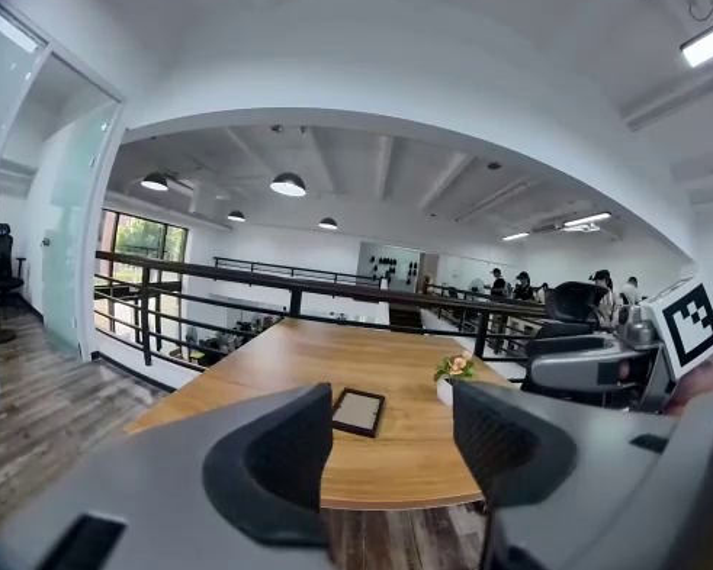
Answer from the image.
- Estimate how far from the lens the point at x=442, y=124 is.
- 120.4 cm
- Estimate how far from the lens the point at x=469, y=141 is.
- 125.9 cm
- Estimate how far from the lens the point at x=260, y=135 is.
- 341.2 cm
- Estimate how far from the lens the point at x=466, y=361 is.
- 52.8 cm
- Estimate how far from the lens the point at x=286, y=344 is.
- 84.7 cm
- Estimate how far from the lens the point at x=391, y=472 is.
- 30.8 cm
